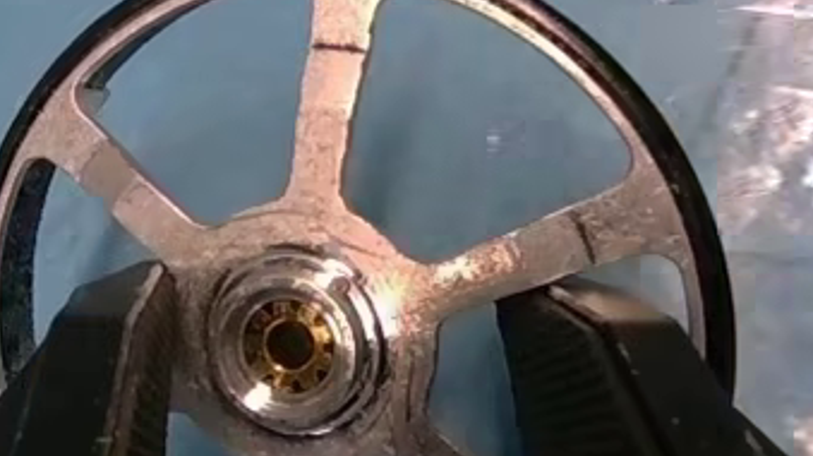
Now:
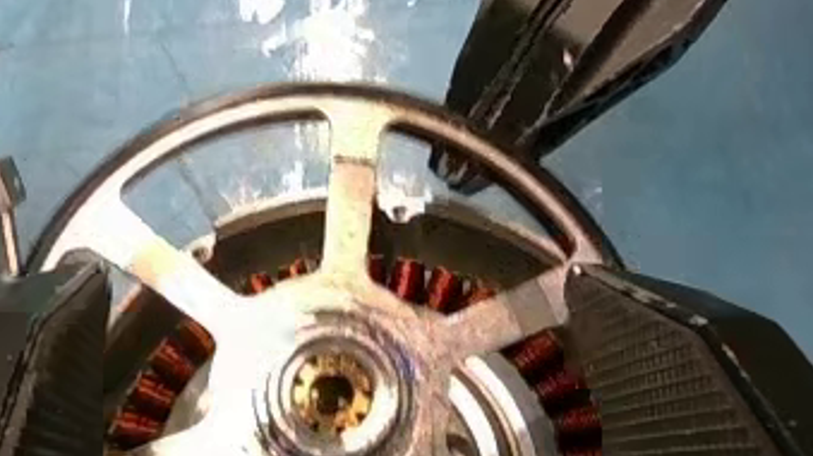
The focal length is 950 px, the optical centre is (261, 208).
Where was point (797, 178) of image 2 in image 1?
out of view
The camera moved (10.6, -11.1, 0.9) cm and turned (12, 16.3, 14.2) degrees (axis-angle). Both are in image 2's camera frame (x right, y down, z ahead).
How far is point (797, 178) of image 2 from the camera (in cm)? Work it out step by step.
Match in image 1: out of view, so can't triangulate
Estimated depth ~ 18.4 cm
